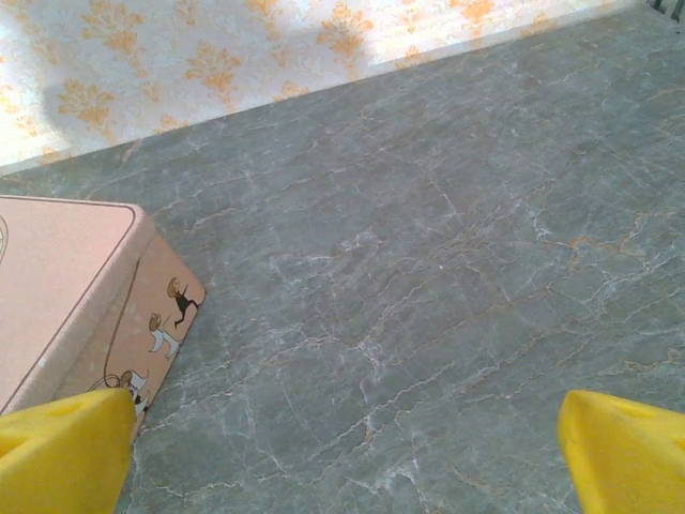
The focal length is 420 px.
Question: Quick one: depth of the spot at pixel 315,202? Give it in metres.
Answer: The spot at pixel 315,202 sits about 0.338 m away.

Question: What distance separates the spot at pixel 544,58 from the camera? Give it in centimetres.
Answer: I'd estimate 40.4 cm.

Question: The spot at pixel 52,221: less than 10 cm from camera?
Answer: No

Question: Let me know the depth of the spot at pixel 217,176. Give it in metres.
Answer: It's about 0.384 m away.

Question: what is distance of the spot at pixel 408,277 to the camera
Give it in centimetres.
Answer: Depth: 27.9 cm.

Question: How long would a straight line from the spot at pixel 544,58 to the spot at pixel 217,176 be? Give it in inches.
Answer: Around 13.1 in.

